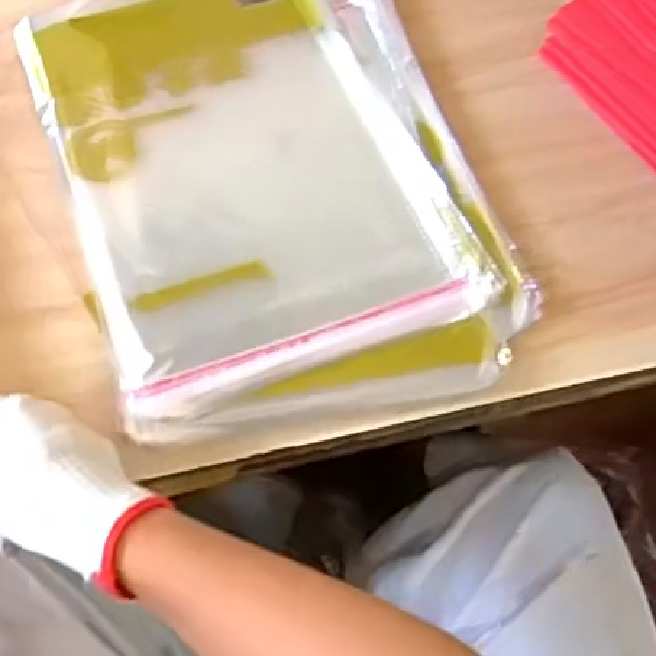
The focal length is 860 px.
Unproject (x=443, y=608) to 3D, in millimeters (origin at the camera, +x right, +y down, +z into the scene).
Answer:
(76, 190, 636)

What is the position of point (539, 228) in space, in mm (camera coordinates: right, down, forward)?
(145, -72, 616)

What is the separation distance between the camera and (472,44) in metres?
0.68

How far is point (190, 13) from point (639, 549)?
102.3 cm

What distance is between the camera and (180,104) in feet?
1.97

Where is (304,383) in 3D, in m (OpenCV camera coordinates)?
(-0.016, 0.033, 0.542)

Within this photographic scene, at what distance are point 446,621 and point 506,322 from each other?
21.6 cm

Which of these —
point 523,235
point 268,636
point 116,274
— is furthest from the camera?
point 523,235

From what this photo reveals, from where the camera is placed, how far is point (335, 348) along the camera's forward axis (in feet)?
1.80

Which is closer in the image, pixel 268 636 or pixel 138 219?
pixel 268 636

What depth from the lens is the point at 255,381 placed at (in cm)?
53.5

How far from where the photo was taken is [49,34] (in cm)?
61.8

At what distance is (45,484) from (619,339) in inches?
14.64

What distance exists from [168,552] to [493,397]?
9.77 inches

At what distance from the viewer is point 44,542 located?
415mm

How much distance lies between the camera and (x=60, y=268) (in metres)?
0.55

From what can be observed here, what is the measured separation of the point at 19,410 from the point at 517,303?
31.1 cm

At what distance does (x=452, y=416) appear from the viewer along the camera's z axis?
0.57m

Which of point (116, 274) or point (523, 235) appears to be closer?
point (116, 274)

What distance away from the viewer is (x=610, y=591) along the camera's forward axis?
0.64m

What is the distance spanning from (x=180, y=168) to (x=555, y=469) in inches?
14.07

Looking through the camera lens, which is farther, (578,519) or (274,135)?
(578,519)

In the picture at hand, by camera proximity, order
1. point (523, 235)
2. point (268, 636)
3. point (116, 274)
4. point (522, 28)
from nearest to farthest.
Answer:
point (268, 636)
point (116, 274)
point (523, 235)
point (522, 28)
